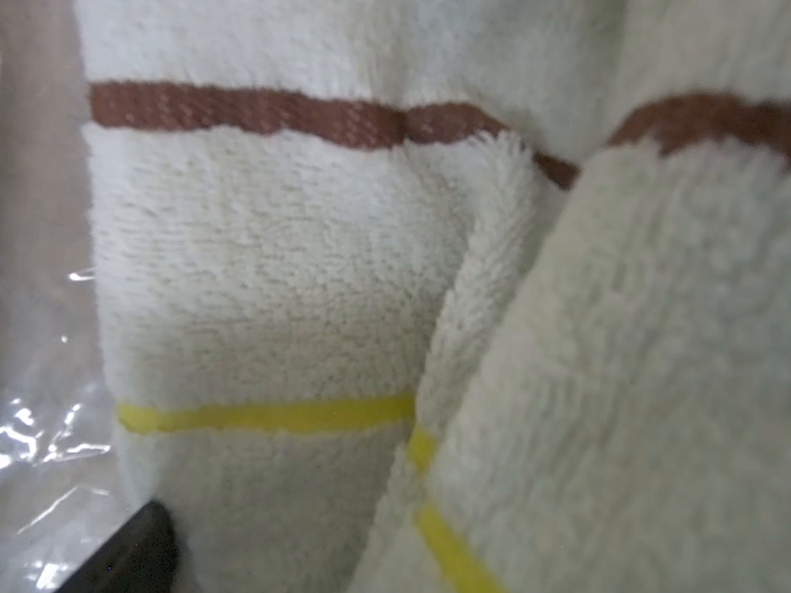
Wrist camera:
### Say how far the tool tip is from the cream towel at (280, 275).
5.3 centimeters

